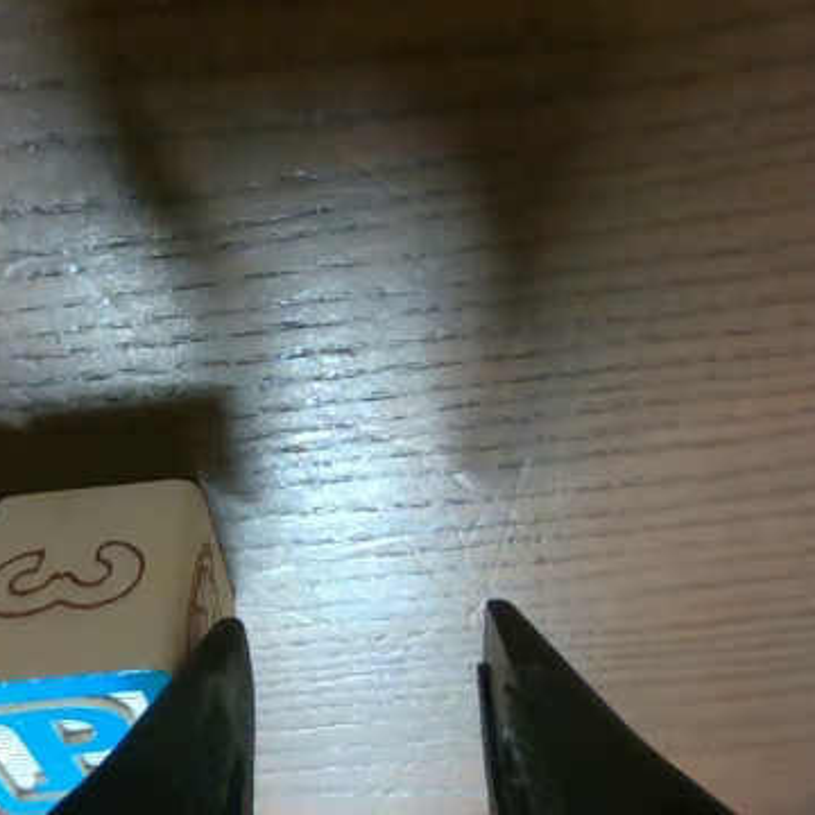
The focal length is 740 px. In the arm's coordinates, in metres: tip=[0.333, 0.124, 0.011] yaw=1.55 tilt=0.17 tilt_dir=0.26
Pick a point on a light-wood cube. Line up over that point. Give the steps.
Light-wood cube: at (93, 589)
Spot straight below the gripper: (339, 550)
Gap right in the image: about -0.030 m
Gap up in the image: about 0.014 m (as if seen from straight overhead; perspective puts the point's pixel below the landing spot)
Image right, in the arm's axes = (cos(yaw), sin(yaw)) = (cos(1.55), sin(1.55)) = (0.021, 1.000)
Image up, in the arm's axes = (-sin(yaw), cos(yaw)) = (-1.000, 0.021)
Move = gap right * image right + gap up * image up = -0.030 * (0.021, 1.000) + 0.014 * (-1.000, 0.021) = (-0.015, -0.030) m
Goal = tip + move = (0.333, 0.124) + (-0.015, -0.030) = (0.318, 0.094) m
Distance to move = sqrt((-0.015)^2 + (-0.030)^2) = 0.034 m
Lined up already (within 0.02 m)? 0.034 >= 0.02, so no
